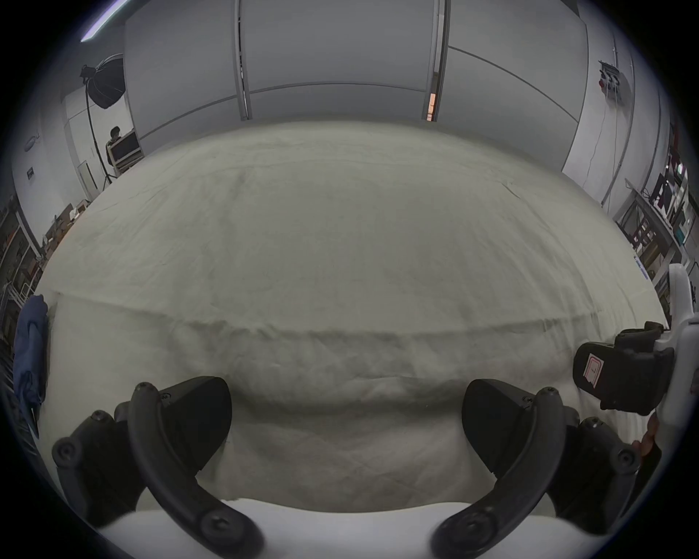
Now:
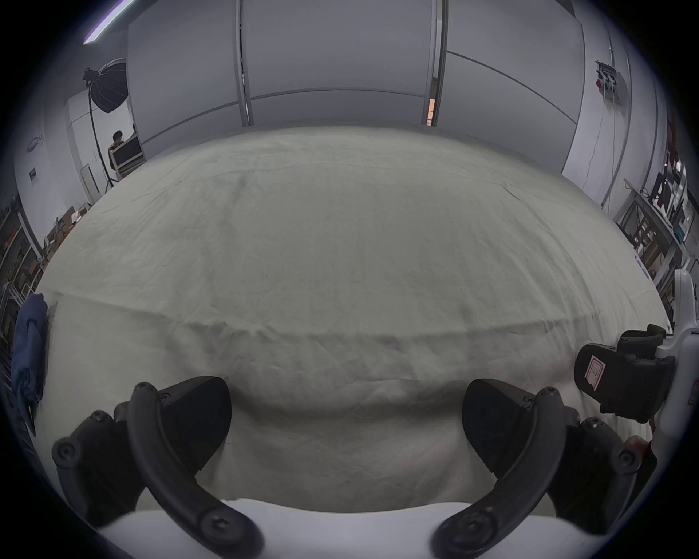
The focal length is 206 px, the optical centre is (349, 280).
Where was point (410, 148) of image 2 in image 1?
[410, 144]
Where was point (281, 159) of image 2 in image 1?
[280, 155]
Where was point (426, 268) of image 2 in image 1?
[426, 266]
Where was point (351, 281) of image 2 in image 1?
[351, 279]
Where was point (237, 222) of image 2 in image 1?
[236, 219]
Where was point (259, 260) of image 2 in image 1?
[258, 257]
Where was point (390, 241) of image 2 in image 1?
[390, 239]
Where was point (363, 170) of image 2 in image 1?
[363, 167]
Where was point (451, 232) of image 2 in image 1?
[451, 229]
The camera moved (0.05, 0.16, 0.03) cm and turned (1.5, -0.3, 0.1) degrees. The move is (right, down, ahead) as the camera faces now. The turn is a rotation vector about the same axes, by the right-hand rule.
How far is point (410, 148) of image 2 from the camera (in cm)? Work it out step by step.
Same point in image 1: (410, 144)
Lens distortion: too large to triangulate
Estimated depth ≈ 27.5 cm
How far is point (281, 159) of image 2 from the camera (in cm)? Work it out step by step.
Same point in image 1: (280, 155)
Lens distortion: too large to triangulate
Estimated depth ≈ 22.6 cm
